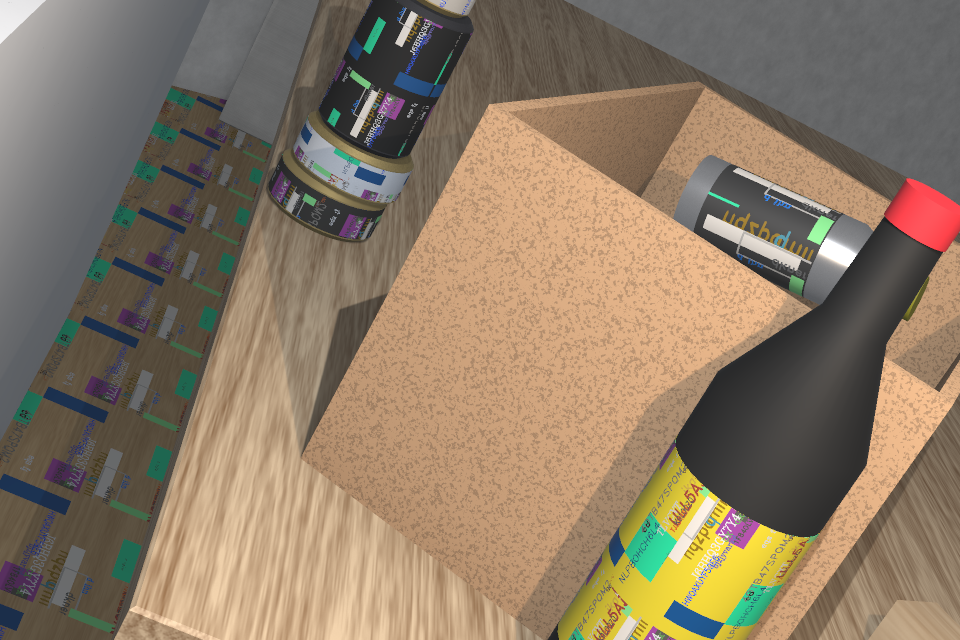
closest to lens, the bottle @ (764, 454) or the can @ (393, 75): The bottle
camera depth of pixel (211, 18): 393.3 centimeters
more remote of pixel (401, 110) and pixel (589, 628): Pixel (401, 110)
